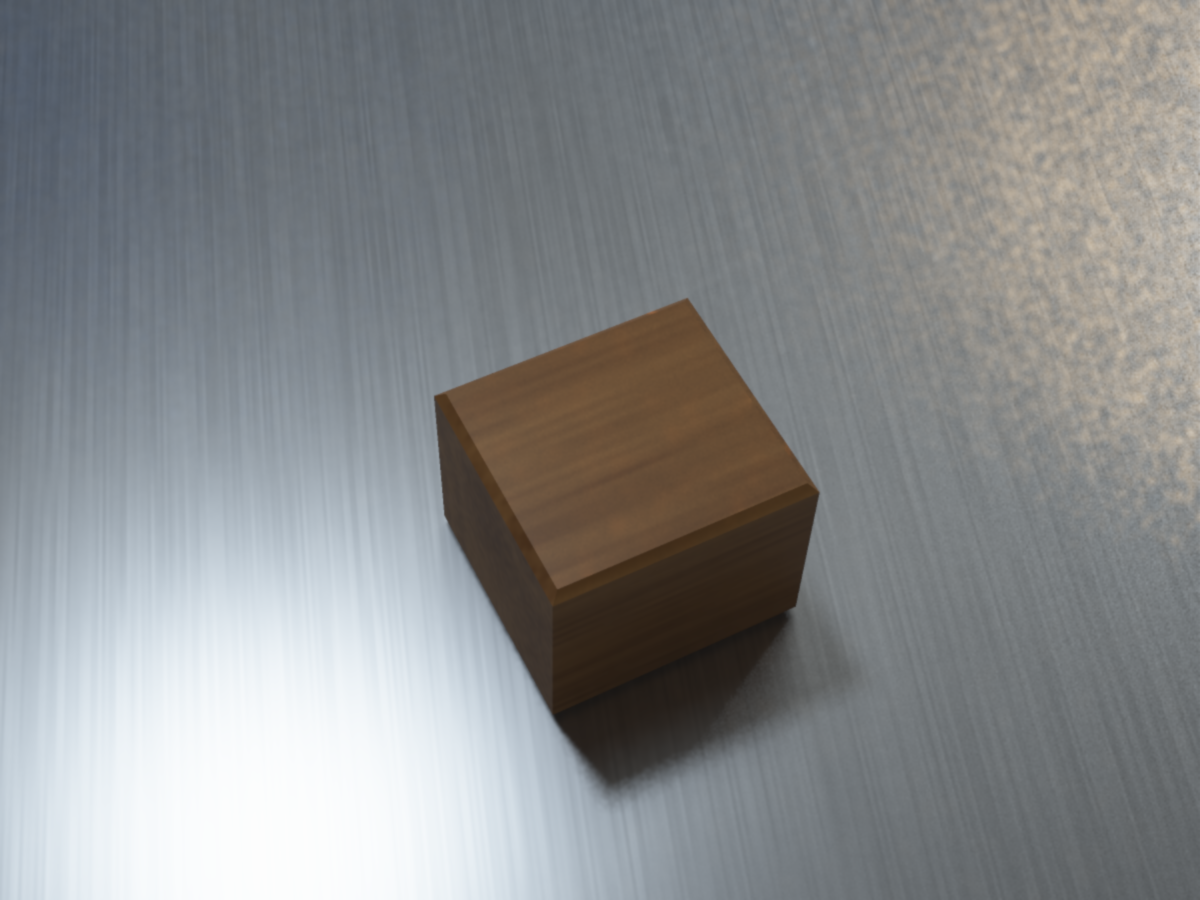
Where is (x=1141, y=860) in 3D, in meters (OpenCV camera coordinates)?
(0.075, 0.057, 0.266)

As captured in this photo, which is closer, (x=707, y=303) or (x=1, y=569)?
(x=1, y=569)

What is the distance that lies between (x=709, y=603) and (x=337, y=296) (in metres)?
0.090

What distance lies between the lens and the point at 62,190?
332 mm

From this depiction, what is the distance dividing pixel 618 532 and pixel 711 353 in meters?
0.033

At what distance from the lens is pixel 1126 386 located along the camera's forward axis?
1.025 feet

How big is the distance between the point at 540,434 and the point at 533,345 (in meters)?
0.054

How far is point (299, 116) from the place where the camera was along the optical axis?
343mm

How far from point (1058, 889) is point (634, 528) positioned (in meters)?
0.077

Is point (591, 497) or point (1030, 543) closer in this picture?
point (591, 497)

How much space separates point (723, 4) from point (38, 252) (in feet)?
0.441

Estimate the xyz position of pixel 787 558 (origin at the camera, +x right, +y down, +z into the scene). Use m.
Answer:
(0.027, 0.015, 0.272)

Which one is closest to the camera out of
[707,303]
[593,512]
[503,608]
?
[593,512]

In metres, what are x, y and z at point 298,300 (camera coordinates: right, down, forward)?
(-0.050, -0.025, 0.319)

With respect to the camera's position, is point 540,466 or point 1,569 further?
point 1,569

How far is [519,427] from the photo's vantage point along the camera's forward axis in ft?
0.866

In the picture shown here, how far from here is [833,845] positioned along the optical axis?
266 millimetres

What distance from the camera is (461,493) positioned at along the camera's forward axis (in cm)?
27.6

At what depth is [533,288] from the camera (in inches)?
12.66

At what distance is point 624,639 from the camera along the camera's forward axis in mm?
267

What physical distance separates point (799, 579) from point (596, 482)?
39 millimetres

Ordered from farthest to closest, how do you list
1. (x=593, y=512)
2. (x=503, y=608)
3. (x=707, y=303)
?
(x=707, y=303) > (x=503, y=608) > (x=593, y=512)

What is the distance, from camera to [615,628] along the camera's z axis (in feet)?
0.863
